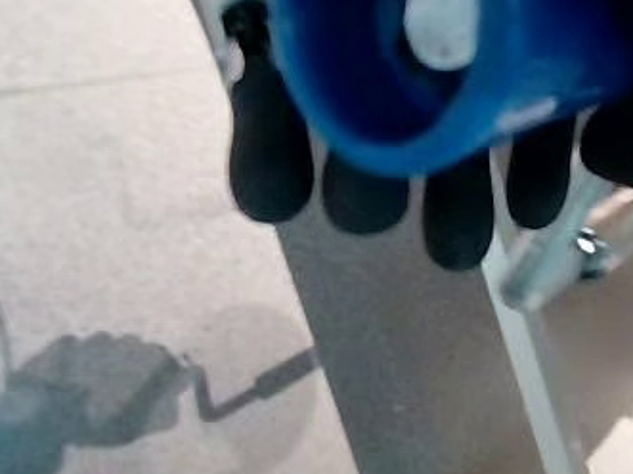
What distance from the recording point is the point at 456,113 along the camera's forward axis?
0.072 m

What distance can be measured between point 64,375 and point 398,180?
0.445 meters

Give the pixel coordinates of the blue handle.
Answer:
(429, 12)

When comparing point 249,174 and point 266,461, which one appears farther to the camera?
point 266,461

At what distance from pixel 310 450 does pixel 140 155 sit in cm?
30.7

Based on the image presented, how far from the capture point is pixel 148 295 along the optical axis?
0.537 metres

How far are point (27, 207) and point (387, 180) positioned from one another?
1.474ft

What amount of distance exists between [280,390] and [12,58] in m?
0.341

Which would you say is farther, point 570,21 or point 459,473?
point 459,473

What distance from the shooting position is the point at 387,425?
2.048 feet

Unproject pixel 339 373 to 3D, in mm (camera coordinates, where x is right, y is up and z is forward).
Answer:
(23, -138, 608)

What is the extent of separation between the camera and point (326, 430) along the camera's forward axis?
0.591 metres

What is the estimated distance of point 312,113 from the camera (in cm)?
8.1

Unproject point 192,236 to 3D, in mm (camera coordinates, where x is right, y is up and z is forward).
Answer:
(-105, 0, 563)

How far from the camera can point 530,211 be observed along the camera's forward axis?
5.17 inches

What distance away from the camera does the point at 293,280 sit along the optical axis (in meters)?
0.602

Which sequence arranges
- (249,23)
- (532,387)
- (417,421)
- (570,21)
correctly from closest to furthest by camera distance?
(570,21)
(249,23)
(532,387)
(417,421)

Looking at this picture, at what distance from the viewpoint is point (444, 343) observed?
684 millimetres
